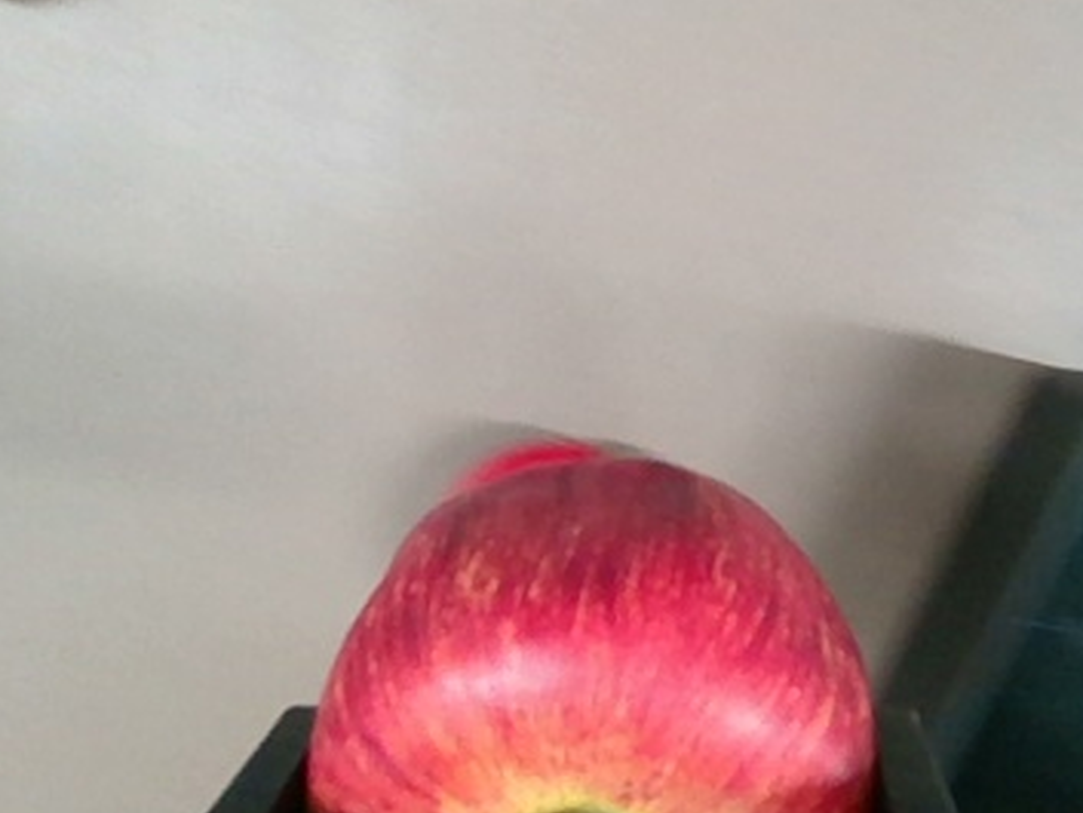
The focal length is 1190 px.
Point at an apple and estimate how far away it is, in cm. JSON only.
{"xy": [593, 759], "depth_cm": 12.5}
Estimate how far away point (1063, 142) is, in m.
0.44
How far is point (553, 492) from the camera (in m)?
0.14
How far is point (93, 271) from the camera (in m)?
0.44
